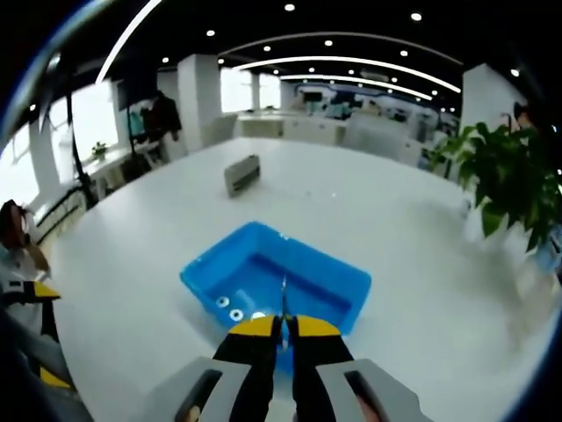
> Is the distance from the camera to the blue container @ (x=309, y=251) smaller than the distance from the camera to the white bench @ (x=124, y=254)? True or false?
True
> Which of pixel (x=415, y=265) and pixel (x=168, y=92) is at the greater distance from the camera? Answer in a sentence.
It's pixel (x=168, y=92).
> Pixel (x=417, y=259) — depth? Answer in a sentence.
It's about 256 millimeters away.
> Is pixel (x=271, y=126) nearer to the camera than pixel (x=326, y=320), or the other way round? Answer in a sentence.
It's pixel (x=326, y=320).
